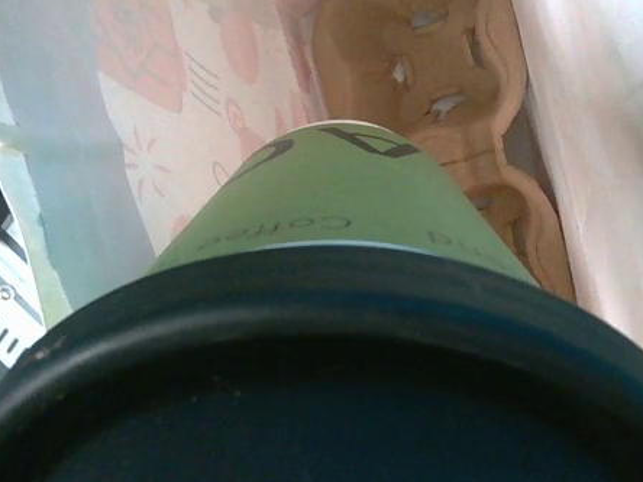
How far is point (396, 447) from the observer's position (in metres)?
0.04

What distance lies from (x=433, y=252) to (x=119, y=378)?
0.04m

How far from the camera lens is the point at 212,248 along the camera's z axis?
0.07 metres

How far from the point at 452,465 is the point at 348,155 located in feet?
0.22

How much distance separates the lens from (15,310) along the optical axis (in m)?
0.43

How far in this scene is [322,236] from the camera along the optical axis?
6.2 centimetres

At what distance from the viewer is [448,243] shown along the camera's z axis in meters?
0.07

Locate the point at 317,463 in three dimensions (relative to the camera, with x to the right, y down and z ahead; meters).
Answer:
(0.000, 0.017, 0.044)

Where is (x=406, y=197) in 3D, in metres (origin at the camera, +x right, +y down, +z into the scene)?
(0.012, -0.006, 0.081)

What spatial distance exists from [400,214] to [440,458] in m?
0.03

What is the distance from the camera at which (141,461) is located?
0.05 m

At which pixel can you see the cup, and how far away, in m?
[336,196], 0.078 m

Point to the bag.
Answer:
(640, 102)

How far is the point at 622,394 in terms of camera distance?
0.05 meters

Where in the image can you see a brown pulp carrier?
[438, 29]

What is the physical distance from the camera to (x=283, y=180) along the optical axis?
91 mm
